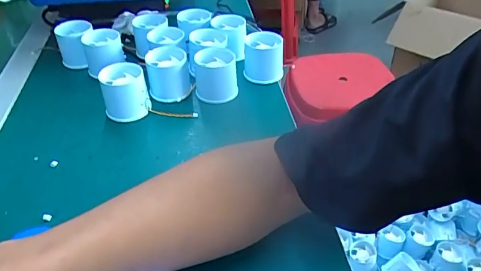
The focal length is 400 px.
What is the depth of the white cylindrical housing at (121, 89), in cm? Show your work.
Edges: (118, 62), (132, 121)
Real span: about 7.5 cm
Span in the image = sqrt((132 - 118)^2 + (121 - 62)^2) = 61 px
Distance = focal length * real span / span in the image = 400 * 7.5 / 61 = 49.2 cm
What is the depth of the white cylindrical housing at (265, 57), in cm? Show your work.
Edges: (263, 31), (263, 84)
Real span: about 7.4 cm
Span in the image = 84 - 31 = 53 px
Distance = focal length * real span / span in the image = 400 * 7.4 / 53 = 55.8 cm
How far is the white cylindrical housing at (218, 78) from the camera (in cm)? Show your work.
Edges: (216, 47), (216, 104)
Real span: about 7.4 cm
Span in the image = 104 - 47 = 57 px
Distance = focal length * real span / span in the image = 400 * 7.4 / 57 = 51.9 cm
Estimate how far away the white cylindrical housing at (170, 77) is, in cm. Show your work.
Edges: (168, 45), (168, 103)
Real span: about 7.5 cm
Span in the image = 103 - 45 = 58 px
Distance = focal length * real span / span in the image = 400 * 7.5 / 58 = 51.7 cm
